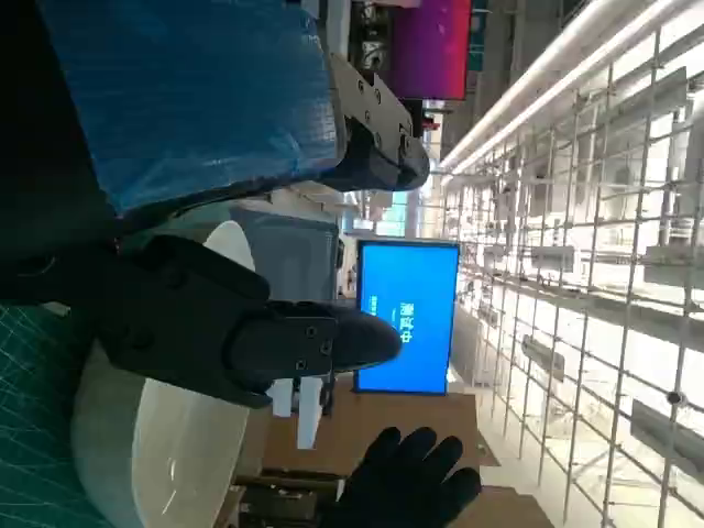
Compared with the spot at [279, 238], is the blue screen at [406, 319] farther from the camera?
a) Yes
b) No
a) Yes
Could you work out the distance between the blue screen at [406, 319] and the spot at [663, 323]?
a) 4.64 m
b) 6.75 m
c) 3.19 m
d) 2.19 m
d) 2.19 m
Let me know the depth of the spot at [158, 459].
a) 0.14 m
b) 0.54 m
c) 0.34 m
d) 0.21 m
c) 0.34 m
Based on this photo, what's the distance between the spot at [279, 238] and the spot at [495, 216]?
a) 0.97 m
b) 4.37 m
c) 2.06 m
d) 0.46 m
b) 4.37 m
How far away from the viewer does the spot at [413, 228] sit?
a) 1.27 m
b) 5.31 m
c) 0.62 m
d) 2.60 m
b) 5.31 m
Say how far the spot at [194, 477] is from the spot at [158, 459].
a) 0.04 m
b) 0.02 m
a) 0.04 m
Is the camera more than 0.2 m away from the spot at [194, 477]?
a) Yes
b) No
a) Yes
